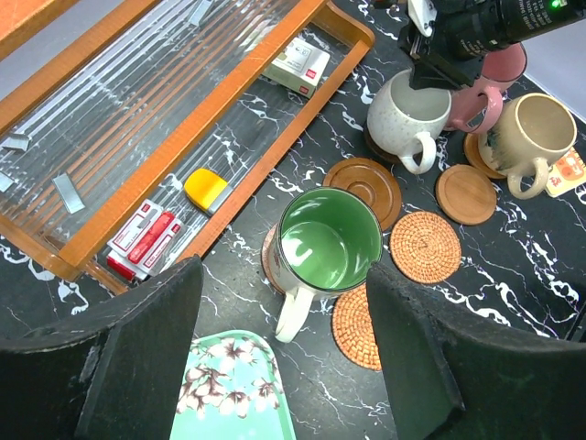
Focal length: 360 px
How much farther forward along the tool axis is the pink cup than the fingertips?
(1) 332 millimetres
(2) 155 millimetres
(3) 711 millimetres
1

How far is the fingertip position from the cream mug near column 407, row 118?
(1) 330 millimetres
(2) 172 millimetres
1

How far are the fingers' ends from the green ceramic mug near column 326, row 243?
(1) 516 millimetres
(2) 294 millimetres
2

